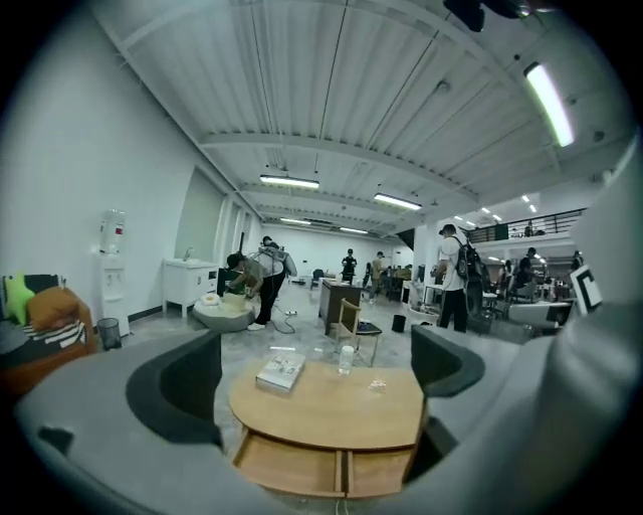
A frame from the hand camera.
Between pixel (395, 186) and pixel (308, 143), the one that lies farther from the camera is pixel (395, 186).
In this photo, of pixel (423, 264) and pixel (399, 166), the more distant one is pixel (423, 264).
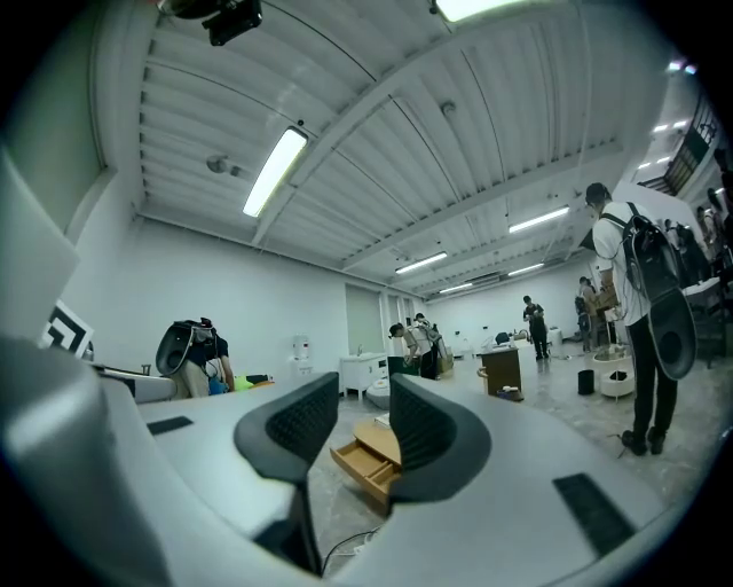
Between pixel (469, 233) and pixel (455, 303), the one that lies farther from the camera is pixel (455, 303).
In this photo, of pixel (268, 179) and pixel (312, 225), the more distant one is pixel (312, 225).
